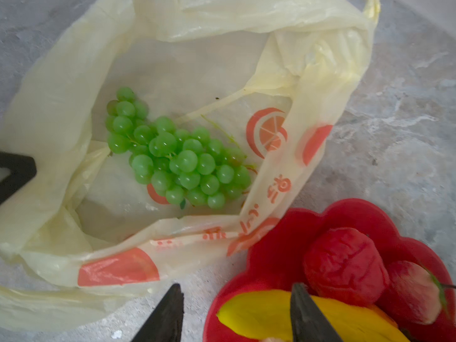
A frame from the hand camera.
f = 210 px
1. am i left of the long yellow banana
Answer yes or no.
Yes.
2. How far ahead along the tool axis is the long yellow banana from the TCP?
1.3 inches.
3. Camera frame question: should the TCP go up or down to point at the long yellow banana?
Down.
